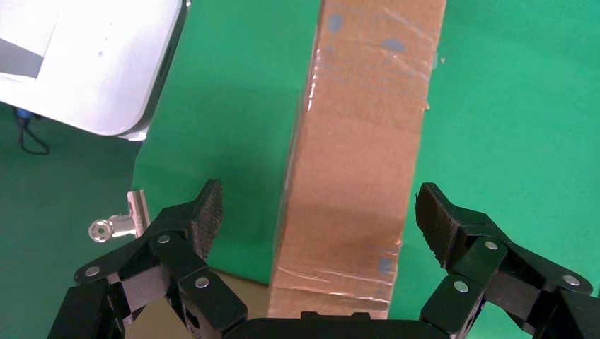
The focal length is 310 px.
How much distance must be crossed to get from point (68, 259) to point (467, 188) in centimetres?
155.2

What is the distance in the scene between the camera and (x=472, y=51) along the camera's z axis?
403 mm

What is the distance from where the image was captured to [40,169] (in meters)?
1.319

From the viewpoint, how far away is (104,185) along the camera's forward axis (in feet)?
4.294

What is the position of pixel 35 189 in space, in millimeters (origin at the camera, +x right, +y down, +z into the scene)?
(-1152, 72, 1317)

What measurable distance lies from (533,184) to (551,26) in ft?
0.690

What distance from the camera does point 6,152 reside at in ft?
4.338

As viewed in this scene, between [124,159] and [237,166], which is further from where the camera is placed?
[124,159]

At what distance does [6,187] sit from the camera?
4.330 ft

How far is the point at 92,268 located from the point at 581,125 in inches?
21.08

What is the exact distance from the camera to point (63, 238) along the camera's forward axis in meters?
1.306

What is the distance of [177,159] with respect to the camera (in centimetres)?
39.4

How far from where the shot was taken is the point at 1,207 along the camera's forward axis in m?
1.318

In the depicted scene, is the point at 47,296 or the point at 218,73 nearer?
the point at 218,73

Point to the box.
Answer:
[361,163]

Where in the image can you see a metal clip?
[121, 222]

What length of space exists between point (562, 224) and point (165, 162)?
1.703 ft

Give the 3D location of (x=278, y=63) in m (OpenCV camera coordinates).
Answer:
(-0.031, -0.142, 0.399)
